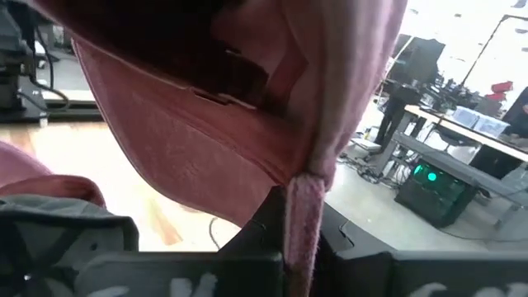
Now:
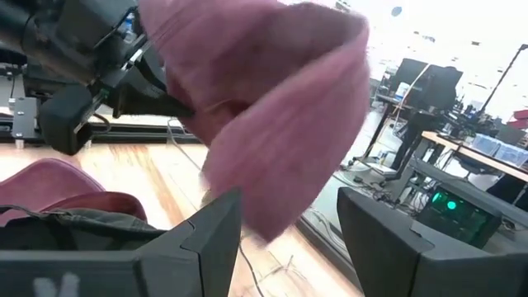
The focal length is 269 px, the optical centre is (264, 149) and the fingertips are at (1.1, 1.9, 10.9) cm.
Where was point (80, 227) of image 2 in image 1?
[16, 217]
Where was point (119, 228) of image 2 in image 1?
[64, 217]
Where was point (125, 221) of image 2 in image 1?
[75, 207]
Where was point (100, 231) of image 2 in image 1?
[42, 220]
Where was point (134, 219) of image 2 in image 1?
[85, 205]
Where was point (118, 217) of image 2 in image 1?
[67, 203]
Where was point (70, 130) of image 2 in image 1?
out of view
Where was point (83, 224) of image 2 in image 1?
[18, 213]
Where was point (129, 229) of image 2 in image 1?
[78, 217]
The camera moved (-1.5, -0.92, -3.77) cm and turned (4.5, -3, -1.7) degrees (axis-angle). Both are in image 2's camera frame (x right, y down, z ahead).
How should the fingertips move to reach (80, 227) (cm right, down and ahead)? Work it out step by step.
In image 1: (16, 217)
Lens distortion: small
Corrected for the turn = (16, 217) rotated by (-4.5, 3, 1.7) degrees = (34, 229)
Shift in x = 34 - 80 = -46 px
Pixels from centre = 34 - 264 = -230 px
Depth = (focal length * move right - pixels from centre * move ahead) / shift = (269 * (-1.5) - (-230) * (-3.77)) / (-46) = (-403.5 - 867.1) / (-46) = -1270.6 / (-46) = 27.6 cm
Right of the camera: about -19.2 cm
Down from the camera: about 8.0 cm
From the fingertips = (right, down, depth) - fingertips = (-19.2, 8.0, 27.6) - (1.1, 1.9, 10.9) = (-20.3, 6.1, 16.7) cm
Between the fingers? no
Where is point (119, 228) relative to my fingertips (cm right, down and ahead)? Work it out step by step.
In image 1: (64, 217)
Lens distortion: small
Corrected for the turn = (64, 217) rotated by (-4.5, 3, 1.7) degrees = (79, 231)
Shift in x = 79 - 119 = -40 px
Pixels from centre = 79 - 264 = -185 px
Depth = (focal length * move right - pixels from centre * move ahead) / shift = (269 * (-1.5) - (-185) * (-3.77)) / (-40) = (-403.5 - 697.45) / (-40) = -1100.95 / (-40) = 27.5 cm
Right of the camera: about -15.0 cm
Down from the camera: about 8.2 cm
From the fingertips = (right, down, depth) - fingertips = (-15.0, 8.2, 27.5) - (1.1, 1.9, 10.9) = (-16.1, 6.3, 16.6) cm
Between the fingers? no
